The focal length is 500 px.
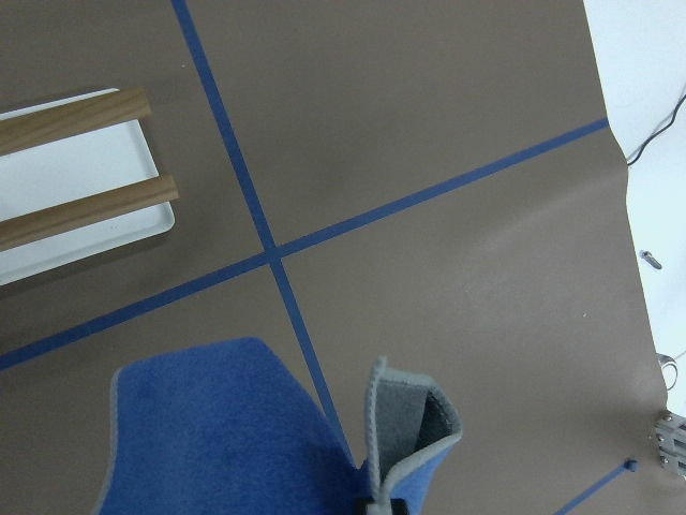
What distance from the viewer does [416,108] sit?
437mm

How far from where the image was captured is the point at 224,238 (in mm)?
384

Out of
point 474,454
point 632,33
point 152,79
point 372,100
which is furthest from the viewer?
point 632,33

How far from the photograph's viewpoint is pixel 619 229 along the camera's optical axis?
0.54m

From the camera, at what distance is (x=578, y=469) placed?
0.55m

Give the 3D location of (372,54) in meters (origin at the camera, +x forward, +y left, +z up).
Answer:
(0.418, -0.024, 0.173)

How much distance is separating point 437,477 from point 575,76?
419 millimetres

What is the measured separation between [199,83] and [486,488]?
0.46 meters

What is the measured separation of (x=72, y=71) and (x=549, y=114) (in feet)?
1.37

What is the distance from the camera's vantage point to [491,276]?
1.582 feet

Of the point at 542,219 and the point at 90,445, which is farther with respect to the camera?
the point at 542,219

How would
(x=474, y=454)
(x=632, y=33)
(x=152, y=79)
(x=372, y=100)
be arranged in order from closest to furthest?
1. (x=152, y=79)
2. (x=372, y=100)
3. (x=474, y=454)
4. (x=632, y=33)

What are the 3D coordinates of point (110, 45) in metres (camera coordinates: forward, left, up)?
(0.344, 0.161, 0.149)

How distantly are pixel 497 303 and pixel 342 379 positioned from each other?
173mm

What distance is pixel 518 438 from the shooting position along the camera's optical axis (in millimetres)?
511

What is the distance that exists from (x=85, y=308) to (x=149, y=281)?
0.151 ft

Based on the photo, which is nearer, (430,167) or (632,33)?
(430,167)

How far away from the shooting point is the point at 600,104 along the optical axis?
51.7 cm

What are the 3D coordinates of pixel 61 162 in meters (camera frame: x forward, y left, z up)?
(0.336, 0.190, 0.066)

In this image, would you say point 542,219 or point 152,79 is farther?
point 542,219

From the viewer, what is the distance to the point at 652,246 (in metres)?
0.70

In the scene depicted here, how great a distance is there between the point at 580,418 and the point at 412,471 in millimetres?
468

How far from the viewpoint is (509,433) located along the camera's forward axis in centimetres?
50.6
